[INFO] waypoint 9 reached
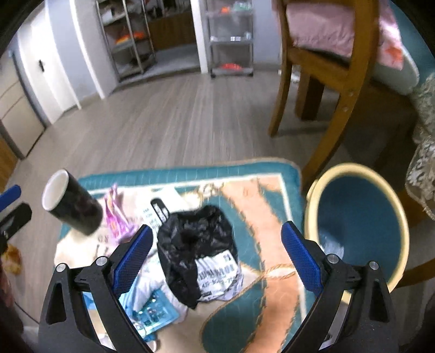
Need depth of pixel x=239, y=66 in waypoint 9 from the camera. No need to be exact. About 1134 millimetres
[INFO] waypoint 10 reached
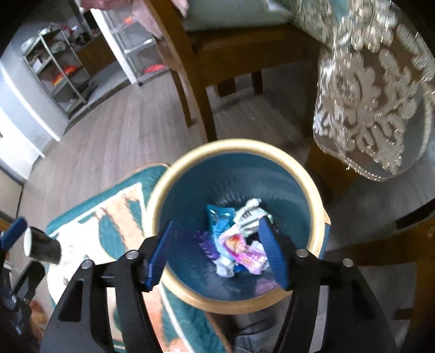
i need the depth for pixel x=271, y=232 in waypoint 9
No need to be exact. About 231 millimetres
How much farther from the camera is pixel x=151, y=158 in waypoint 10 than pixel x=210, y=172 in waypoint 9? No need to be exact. 364 millimetres
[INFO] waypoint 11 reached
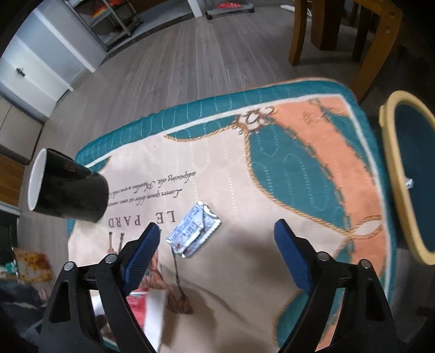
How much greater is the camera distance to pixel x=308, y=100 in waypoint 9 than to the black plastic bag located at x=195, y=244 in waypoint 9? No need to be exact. About 474 millimetres
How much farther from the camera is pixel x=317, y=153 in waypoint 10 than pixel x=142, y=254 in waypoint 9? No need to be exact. 150 millimetres
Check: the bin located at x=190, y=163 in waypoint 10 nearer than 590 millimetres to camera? Yes
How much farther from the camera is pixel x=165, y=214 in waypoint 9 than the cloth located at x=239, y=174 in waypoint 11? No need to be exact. 68 millimetres
